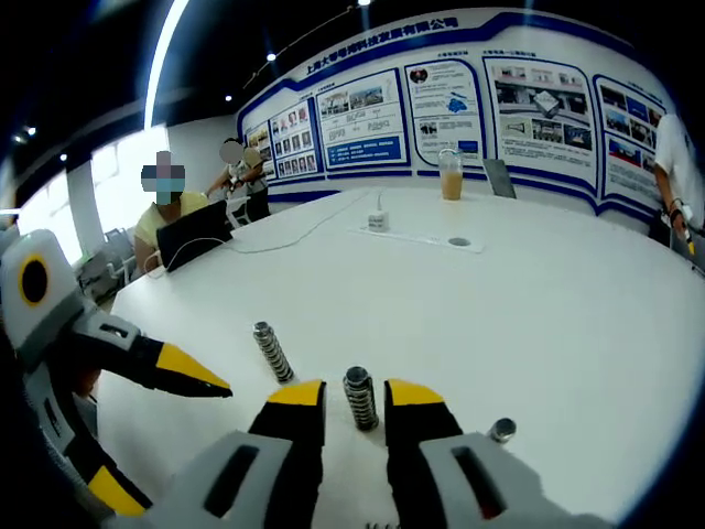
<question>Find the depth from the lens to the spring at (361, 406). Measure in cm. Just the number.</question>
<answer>11.4</answer>
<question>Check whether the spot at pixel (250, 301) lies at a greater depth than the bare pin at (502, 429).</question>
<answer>yes</answer>
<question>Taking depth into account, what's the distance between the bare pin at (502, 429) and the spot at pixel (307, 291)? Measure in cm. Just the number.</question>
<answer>26.9</answer>
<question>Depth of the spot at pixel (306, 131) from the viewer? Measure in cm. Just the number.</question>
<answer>265.7</answer>
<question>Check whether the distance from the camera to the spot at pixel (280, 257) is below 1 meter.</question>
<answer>yes</answer>
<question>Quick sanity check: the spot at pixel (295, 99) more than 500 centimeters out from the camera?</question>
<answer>no</answer>
